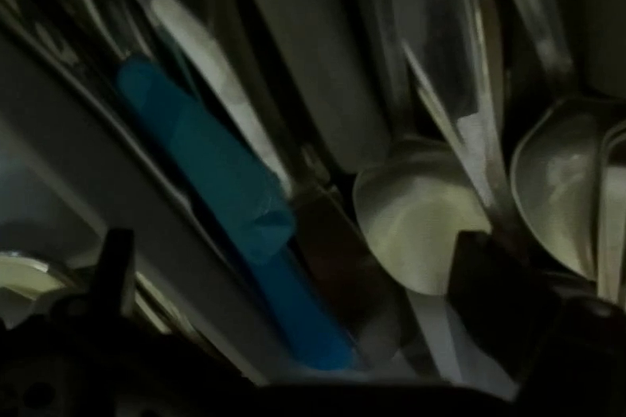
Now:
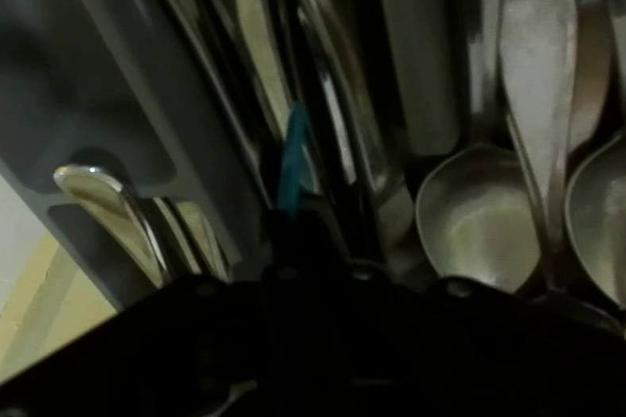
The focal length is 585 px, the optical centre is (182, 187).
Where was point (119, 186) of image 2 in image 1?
[44, 266]
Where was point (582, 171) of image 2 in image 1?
[521, 152]
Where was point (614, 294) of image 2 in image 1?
[578, 267]
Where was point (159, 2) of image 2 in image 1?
[39, 66]
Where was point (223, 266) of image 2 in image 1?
[181, 312]
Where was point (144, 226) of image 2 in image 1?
hidden
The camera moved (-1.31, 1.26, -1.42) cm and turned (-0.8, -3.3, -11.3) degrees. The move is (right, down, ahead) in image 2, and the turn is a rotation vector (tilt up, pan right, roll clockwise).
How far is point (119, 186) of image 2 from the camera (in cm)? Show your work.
In image 1: (44, 266)
Lens distortion: small
Corrected for the turn = (44, 266) rotated by (0.8, 3.3, 11.3) degrees = (67, 232)
Parallax in x = 67 - 119 = -52 px
Pixels from centre = 67 - 182 = -115 px
Depth = (focal length * move right - pixels from centre * move ahead) / parallax = (585 * (-1.31) - (-115) * (-1.42)) / (-52) = (-766.35 - 163.3) / (-52) = -929.65 / (-52) = 17.9 cm
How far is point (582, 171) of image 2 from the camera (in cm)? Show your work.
In image 1: (521, 152)
Lens distortion: small
Corrected for the turn = (521, 152) rotated by (0.8, 3.3, 11.3) degrees = (569, 215)
Parallax in y = 215 - 171 = 44 px
Pixels from centre = 215 - 187 = 28 px
Depth = (focal length * move down - pixels from centre * move ahead) / parallax = (585 * 1.26 - 28 * (-1.42)) / 44 = (737.1 - (-39.76)) / 44 = 776.86 / 44 = 17.7 cm
